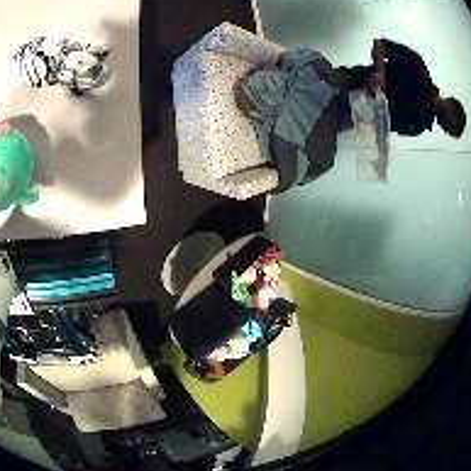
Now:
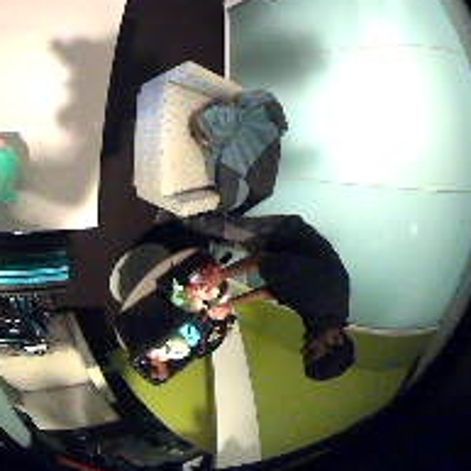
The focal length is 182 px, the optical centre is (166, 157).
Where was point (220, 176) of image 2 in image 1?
[276, 150]
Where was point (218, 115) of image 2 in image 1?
[266, 81]
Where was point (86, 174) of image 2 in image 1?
[126, 164]
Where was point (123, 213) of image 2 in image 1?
[171, 203]
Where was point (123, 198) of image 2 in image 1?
[170, 187]
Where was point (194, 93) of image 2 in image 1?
[234, 60]
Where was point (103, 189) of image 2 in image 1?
[147, 179]
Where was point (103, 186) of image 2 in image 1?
[147, 176]
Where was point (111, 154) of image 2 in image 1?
[150, 140]
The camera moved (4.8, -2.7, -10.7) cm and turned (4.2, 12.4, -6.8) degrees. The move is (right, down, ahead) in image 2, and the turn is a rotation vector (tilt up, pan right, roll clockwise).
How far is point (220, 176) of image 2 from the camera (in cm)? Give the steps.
Same point in image 1: (276, 150)
Lens distortion: too large to triangulate
Depth by eye ≈ 109.2 cm
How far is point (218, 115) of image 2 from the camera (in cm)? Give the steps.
Same point in image 1: (266, 81)
Lens distortion: too large to triangulate
Depth by eye ≈ 102.6 cm
